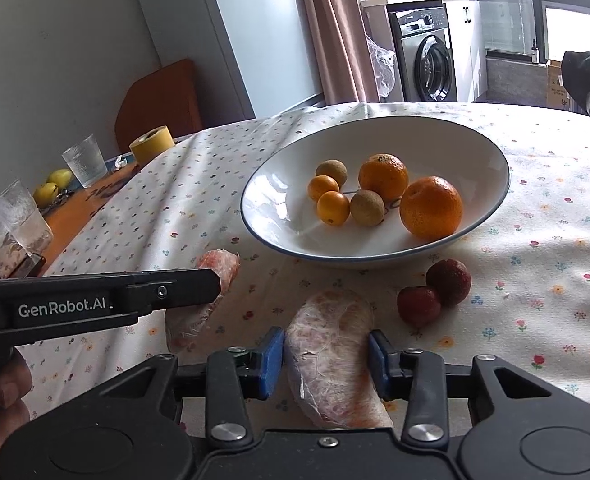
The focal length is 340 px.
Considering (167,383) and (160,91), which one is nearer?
(167,383)

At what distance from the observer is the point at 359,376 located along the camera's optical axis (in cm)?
11.3

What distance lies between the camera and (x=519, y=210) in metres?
0.215

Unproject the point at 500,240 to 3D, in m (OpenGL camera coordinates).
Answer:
(0.139, 0.001, -0.198)

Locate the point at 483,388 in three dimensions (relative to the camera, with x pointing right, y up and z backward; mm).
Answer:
(45, -36, -66)

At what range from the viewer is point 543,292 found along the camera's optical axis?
0.517 feet

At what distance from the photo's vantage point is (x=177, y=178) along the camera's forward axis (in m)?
0.416

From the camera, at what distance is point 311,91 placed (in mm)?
1152

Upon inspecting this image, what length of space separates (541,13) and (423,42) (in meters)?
1.282

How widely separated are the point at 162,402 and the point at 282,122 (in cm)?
50.1

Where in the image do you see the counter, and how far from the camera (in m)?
[566,273], 0.159 m

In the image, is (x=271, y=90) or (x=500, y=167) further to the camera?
(x=271, y=90)

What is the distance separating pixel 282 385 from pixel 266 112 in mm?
1017

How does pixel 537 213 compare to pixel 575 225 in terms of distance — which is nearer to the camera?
pixel 575 225

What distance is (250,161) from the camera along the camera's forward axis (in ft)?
1.358

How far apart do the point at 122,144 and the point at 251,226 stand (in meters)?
1.241

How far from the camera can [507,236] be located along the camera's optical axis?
0.651 feet

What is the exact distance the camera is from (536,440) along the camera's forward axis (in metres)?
0.041
